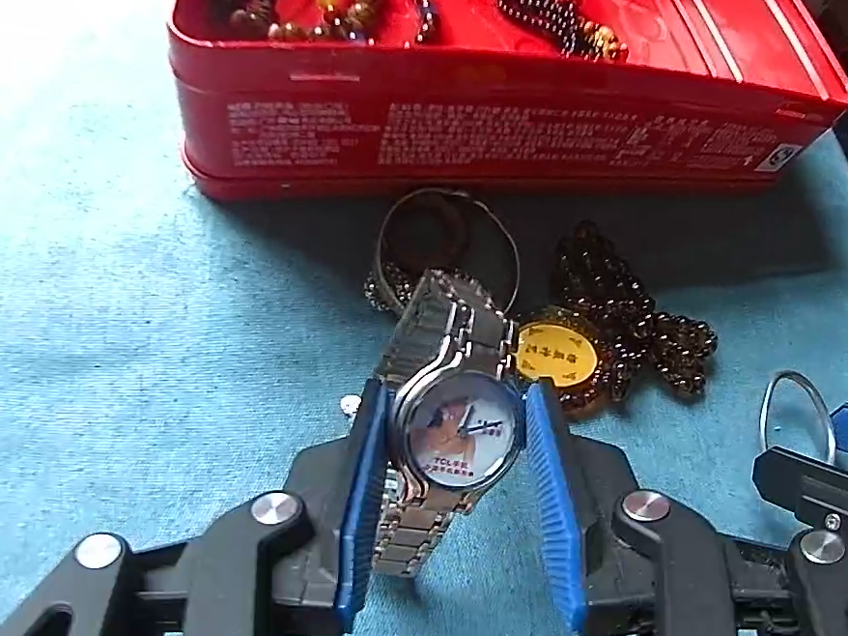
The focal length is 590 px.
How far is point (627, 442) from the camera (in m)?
0.176
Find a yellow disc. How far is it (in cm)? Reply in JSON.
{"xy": [551, 350], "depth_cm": 17.9}
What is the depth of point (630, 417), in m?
0.181
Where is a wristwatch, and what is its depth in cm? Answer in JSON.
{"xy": [449, 359], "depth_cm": 11.9}
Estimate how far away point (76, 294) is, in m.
0.154
